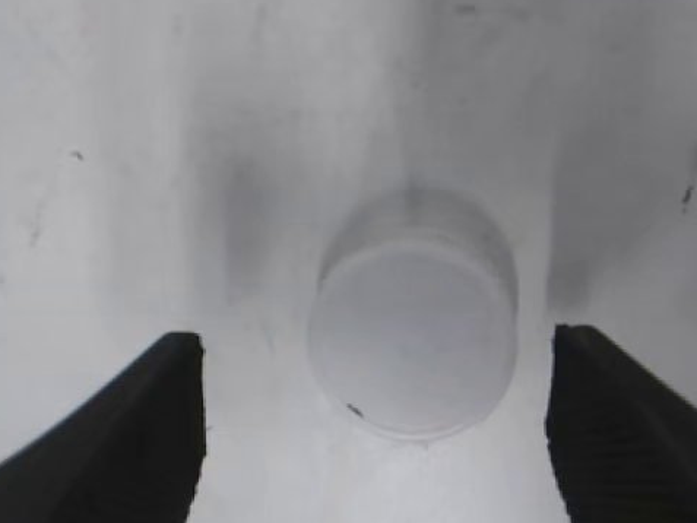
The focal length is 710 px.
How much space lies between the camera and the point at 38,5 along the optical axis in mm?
132

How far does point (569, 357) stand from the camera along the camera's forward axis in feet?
0.353

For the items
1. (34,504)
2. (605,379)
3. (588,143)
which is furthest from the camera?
(588,143)

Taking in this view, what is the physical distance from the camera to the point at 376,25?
0.123 m

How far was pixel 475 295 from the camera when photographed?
0.419ft

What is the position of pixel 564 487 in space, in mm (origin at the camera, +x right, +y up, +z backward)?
(34, -35, -113)

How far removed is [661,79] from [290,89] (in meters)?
0.064

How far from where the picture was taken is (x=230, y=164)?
134 mm

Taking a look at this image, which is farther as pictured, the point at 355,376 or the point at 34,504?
the point at 355,376

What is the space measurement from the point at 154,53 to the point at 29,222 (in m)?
0.042

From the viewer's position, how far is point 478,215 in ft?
0.423

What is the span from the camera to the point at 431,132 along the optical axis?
12.6 cm

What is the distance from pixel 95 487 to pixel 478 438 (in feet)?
0.262

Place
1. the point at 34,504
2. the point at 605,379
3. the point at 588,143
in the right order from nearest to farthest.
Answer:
the point at 34,504 → the point at 605,379 → the point at 588,143

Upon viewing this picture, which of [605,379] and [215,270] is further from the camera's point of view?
[215,270]

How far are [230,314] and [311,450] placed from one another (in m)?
0.032

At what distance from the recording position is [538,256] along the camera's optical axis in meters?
0.129

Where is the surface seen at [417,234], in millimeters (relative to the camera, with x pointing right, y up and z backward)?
(13, 5, -130)

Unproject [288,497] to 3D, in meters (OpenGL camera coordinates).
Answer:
(-0.012, -0.048, -0.150)

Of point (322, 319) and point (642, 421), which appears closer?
point (642, 421)

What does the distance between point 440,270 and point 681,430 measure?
0.172 ft

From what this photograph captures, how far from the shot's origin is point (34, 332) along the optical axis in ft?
0.492

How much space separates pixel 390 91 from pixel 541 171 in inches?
1.19
